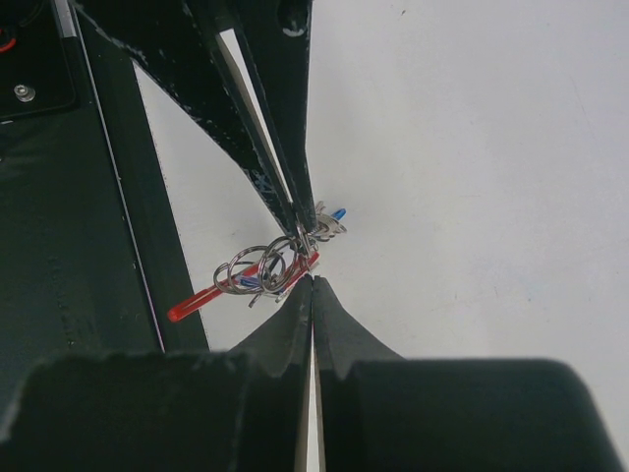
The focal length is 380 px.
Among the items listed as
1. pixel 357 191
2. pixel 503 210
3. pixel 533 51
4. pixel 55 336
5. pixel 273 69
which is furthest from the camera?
pixel 533 51

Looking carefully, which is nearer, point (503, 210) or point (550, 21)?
point (503, 210)

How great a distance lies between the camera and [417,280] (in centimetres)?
35.5

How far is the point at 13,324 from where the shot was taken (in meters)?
0.285

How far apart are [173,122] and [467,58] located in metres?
0.304

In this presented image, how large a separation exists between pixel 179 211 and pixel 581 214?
40.2 cm

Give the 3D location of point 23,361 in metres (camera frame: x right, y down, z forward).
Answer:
(-0.218, 0.089, 0.283)

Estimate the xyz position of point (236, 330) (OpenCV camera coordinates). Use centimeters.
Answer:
(-6.6, 7.4, 31.9)

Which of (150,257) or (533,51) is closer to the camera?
(150,257)

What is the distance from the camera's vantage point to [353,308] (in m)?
0.340

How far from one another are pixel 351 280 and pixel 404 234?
0.222ft

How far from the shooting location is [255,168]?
4.80 inches

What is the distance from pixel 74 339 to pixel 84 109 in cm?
18.8

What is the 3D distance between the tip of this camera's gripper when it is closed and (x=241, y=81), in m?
0.079

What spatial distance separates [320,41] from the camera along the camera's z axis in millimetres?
371

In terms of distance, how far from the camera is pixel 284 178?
131mm

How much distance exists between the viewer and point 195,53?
9.0 centimetres

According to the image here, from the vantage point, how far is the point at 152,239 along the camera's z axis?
0.317 metres

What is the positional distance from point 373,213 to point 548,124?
0.226m

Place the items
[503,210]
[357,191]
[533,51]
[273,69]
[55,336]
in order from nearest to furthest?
[273,69] < [55,336] < [357,191] < [503,210] < [533,51]

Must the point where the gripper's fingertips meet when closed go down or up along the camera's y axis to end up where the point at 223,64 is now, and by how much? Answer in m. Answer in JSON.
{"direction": "up", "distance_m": 0.061}

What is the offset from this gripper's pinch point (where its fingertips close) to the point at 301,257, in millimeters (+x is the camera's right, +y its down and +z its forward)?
(-4, -11, 8)

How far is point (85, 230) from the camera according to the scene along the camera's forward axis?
1.002 ft

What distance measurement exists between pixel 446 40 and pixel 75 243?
0.402 meters

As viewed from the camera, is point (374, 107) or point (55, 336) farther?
point (374, 107)

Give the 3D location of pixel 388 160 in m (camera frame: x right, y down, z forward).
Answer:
(0.070, -0.077, 0.367)

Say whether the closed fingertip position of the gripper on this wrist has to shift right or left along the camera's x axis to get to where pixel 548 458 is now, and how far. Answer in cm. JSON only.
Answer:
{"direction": "right", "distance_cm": 1.9}
